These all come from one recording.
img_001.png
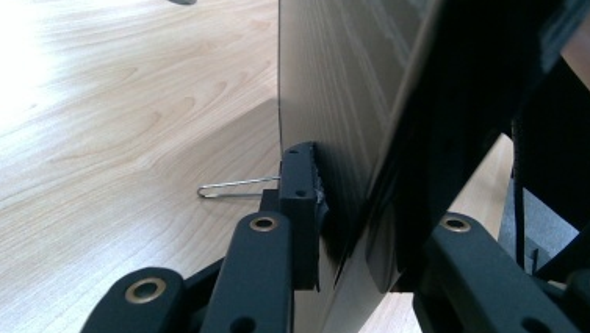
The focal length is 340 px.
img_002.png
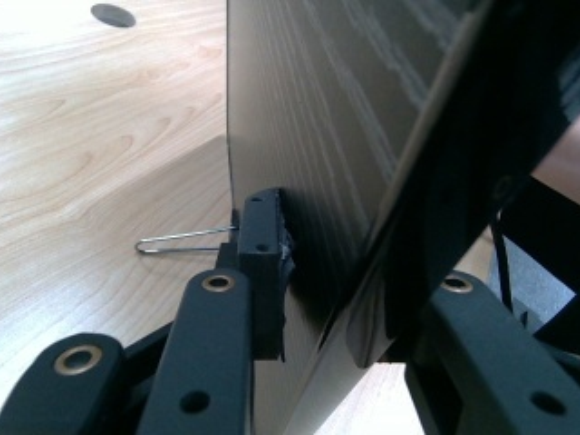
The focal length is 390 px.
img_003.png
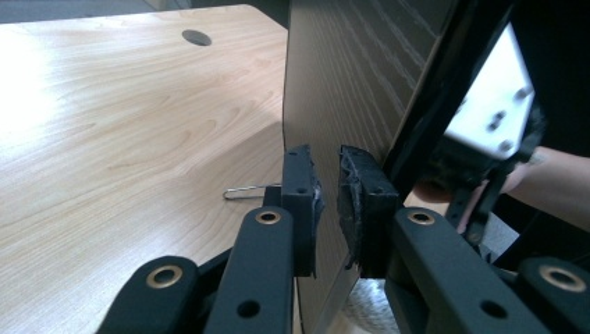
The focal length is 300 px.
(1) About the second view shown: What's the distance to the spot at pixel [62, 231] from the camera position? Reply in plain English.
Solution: Somewhere near 258 millimetres.
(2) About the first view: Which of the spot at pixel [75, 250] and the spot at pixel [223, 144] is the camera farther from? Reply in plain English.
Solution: The farther one is the spot at pixel [223, 144].
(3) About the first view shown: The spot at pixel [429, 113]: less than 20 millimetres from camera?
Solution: No
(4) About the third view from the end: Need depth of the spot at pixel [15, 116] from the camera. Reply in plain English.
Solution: Depth: 271 millimetres.
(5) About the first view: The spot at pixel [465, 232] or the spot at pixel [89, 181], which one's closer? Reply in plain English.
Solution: the spot at pixel [465, 232]
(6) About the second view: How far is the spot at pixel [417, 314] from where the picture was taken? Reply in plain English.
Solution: Its depth is about 74 millimetres.
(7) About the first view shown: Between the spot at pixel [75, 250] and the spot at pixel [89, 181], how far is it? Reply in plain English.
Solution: My estimate is 55 millimetres.
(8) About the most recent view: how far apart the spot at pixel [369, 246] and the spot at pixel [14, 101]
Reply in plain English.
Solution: They're about 370 millimetres apart.
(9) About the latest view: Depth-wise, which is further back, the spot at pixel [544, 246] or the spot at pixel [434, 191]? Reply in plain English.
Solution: The spot at pixel [544, 246] is further.
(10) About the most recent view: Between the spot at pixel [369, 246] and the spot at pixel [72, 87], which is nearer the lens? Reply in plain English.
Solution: Pretty sure it's the spot at pixel [369, 246].
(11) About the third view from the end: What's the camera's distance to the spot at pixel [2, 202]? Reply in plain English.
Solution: That's 229 millimetres.
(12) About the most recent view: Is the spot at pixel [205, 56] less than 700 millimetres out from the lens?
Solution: Yes
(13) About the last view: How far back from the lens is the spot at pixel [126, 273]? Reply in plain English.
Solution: That's 231 millimetres.
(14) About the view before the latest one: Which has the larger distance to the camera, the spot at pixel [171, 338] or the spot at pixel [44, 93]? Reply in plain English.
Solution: The spot at pixel [44, 93] is farther.
